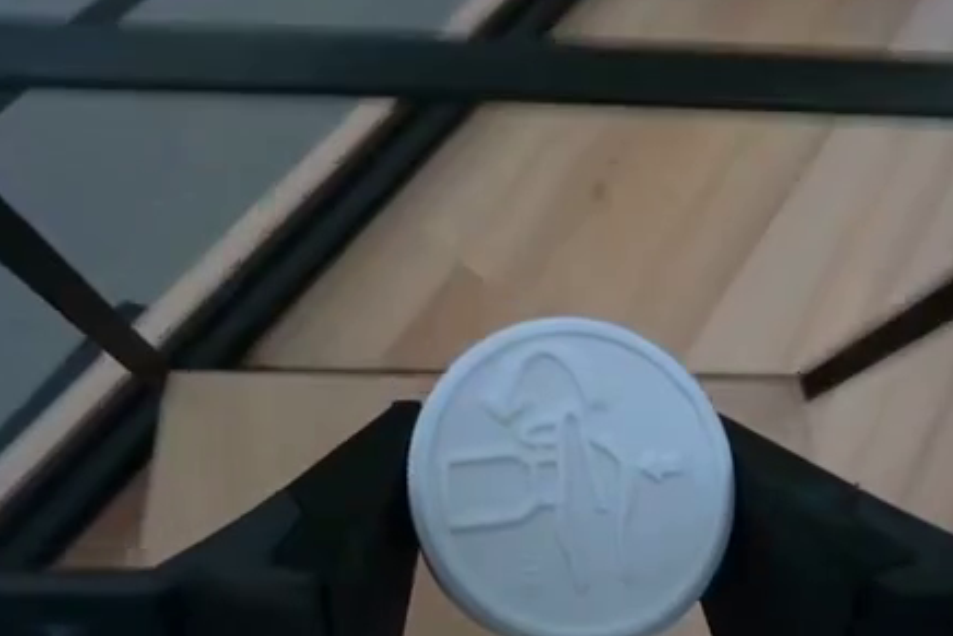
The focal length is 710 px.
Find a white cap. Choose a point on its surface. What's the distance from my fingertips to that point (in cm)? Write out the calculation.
Where the fingertips would meet: pixel (556, 442), depth ≈ 11.0 cm
White cap: pixel (569, 457), depth ≈ 8.3 cm
Ahead = object depth − fingertip depth = 8.3 − 11.0 = -2.7 cm
Right of the fingertips ≈ -0.1 cm
Down from the fingertips ≈ -0.3 cm
Straight-line distance = √(ahead² + right² + down²) = √((-2.7)² + (-0.1)² + (-0.3)²) = 2.7 cm
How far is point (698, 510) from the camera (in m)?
0.082
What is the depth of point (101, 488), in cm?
22.7
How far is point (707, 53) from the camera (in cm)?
9.4
